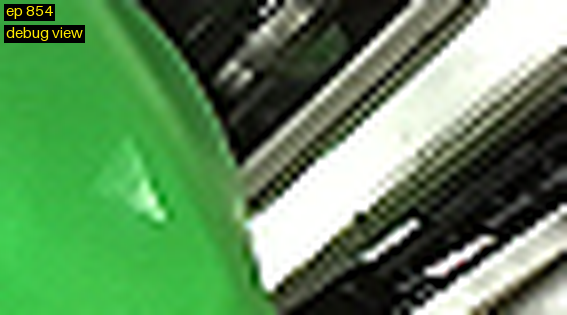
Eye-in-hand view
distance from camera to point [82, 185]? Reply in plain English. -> From the viewpoint of this photo, point [82, 185] is 0.153 meters away.
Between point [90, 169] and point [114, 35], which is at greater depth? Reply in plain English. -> For point [90, 169] versus point [114, 35], the deeper object is point [90, 169].
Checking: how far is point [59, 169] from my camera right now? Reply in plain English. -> The scene depth at point [59, 169] is 0.155 meters.
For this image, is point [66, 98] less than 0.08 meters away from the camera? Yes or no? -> No
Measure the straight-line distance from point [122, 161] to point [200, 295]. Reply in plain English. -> As the crow flies, point [122, 161] to point [200, 295] is 0.032 meters.
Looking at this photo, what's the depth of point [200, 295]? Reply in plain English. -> From the viewpoint of this photo, point [200, 295] is 0.134 meters away.
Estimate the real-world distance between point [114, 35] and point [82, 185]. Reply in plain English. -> Measured point to point, point [114, 35] and point [82, 185] are 0.072 meters apart.
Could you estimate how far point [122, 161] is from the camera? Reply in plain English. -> Looking through the camera, point [122, 161] is about 0.143 meters away.
